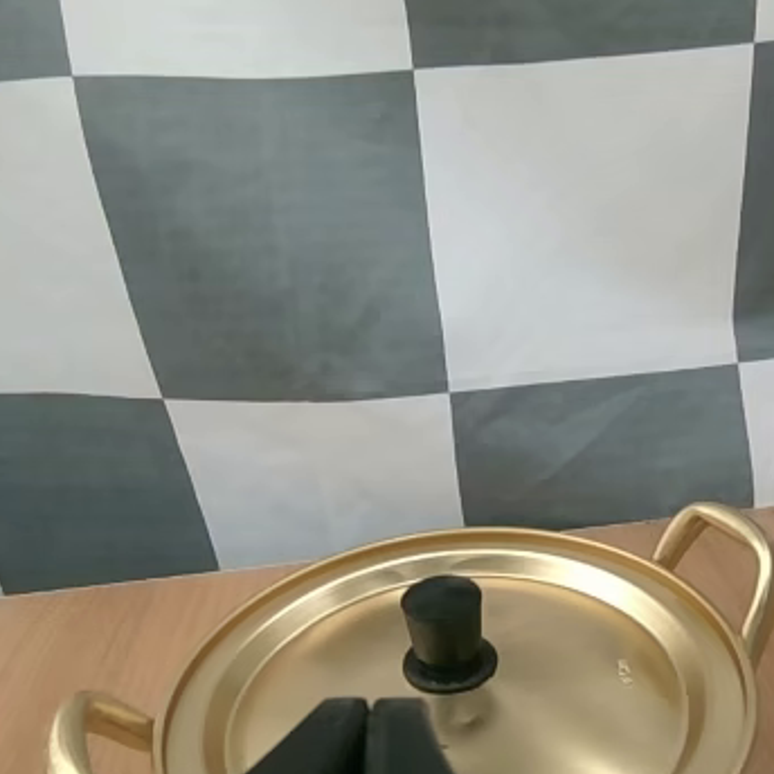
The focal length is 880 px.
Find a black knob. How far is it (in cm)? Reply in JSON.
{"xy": [448, 660], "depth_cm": 24.4}
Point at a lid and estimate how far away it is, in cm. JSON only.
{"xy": [595, 716], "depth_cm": 24.2}
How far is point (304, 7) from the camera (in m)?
0.40
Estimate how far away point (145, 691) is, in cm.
37.8
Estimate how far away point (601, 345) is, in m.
0.46
